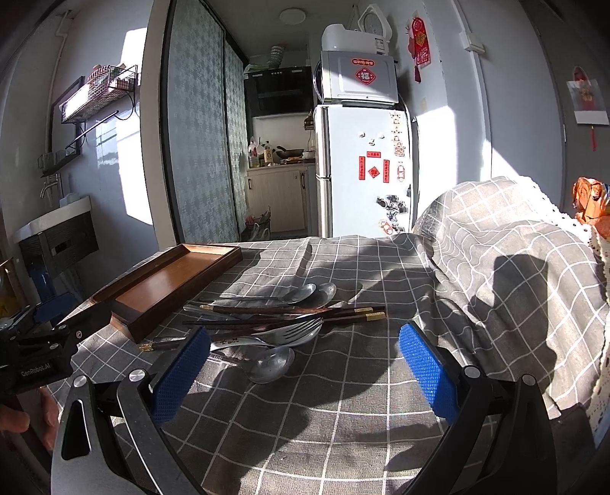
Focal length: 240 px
range to the spot at pixel (353, 237) ... 0.501 m.
spoon bowl (x, y) ... (273, 363)
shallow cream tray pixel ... No shallow cream tray in view.
closer one (the spot at pixel (157, 245), the spot at pixel (289, 320)) ... The spot at pixel (289, 320).
white fridge position in the image ... (362, 171)
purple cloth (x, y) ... Purple cloth not visible.
